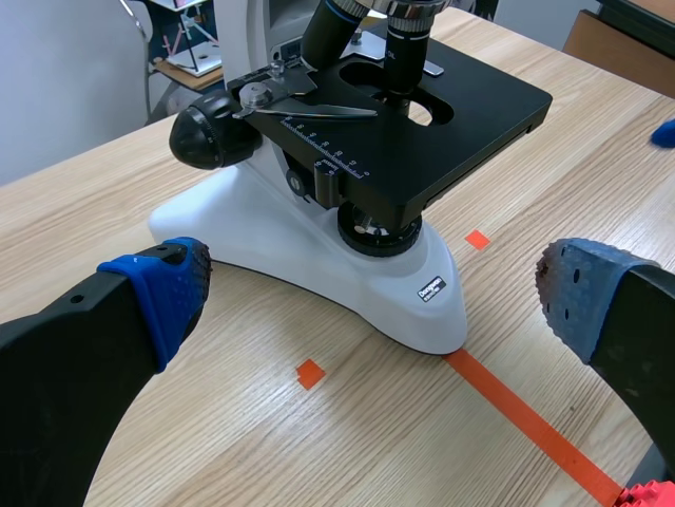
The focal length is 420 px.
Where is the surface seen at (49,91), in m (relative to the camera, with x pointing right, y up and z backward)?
(-0.811, 0.471, -1.139)

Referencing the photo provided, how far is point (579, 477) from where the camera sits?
0.285m

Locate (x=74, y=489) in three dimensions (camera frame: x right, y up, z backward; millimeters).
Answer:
(-46, -39, -71)

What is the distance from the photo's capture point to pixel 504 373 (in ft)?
1.083

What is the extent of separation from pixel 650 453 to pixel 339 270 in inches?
10.19

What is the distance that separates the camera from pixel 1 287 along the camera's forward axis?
37.2 centimetres

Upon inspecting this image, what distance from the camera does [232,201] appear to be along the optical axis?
363 mm

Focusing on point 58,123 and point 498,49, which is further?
point 58,123

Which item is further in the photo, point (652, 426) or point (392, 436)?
point (392, 436)

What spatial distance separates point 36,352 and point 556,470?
327 millimetres

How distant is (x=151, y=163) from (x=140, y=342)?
44.9cm

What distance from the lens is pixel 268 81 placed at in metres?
0.238

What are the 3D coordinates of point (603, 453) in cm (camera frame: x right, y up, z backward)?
(18.8, -13.8, -29.4)

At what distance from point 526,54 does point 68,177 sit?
26.88 inches

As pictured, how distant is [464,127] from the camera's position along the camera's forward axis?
219mm

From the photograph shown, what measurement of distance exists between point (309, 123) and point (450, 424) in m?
0.233

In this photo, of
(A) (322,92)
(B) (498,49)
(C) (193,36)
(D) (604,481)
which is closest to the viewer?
(A) (322,92)

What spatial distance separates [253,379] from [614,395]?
281 mm

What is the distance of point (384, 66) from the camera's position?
240 mm

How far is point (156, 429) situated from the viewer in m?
0.299

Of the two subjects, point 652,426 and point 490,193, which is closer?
point 652,426

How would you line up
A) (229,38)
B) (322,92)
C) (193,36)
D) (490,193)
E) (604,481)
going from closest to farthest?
(322,92), (229,38), (604,481), (490,193), (193,36)

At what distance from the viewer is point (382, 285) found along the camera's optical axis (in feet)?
0.999
